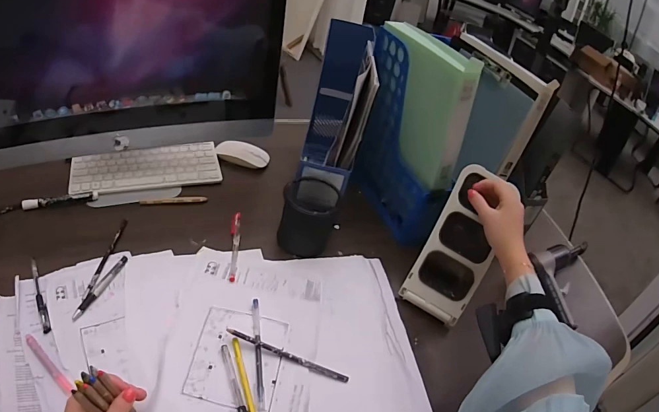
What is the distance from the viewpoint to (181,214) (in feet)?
2.096

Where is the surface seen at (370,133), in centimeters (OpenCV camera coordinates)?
(8.0, -13.7, 76.2)

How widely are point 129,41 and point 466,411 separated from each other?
26.73 inches

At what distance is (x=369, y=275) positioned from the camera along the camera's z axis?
25.15 inches

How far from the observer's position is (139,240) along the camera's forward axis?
57.3 centimetres

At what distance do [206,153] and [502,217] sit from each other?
540mm

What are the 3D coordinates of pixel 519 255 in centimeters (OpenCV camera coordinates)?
(24.3, 5.7, 47.1)

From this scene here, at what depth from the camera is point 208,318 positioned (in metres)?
0.493

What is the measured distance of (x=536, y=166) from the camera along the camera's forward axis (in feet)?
2.342

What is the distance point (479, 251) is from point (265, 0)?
1.668 ft

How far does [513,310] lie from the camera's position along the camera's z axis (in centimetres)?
43.5

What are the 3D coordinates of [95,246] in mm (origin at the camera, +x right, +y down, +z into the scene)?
(-353, 59, 541)

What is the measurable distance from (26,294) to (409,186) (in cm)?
63.1

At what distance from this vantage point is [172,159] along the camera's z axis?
0.716 meters

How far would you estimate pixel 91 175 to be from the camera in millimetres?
637

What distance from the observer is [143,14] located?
0.511 meters
